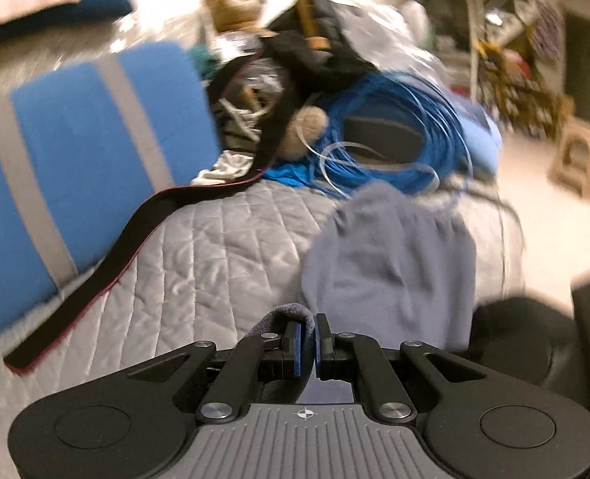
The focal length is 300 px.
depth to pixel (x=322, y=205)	0.48 m.
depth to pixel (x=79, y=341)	0.27 m.
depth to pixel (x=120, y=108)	0.41 m.
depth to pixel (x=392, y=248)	0.32 m.
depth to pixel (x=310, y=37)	0.86 m.
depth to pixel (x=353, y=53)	0.66 m.
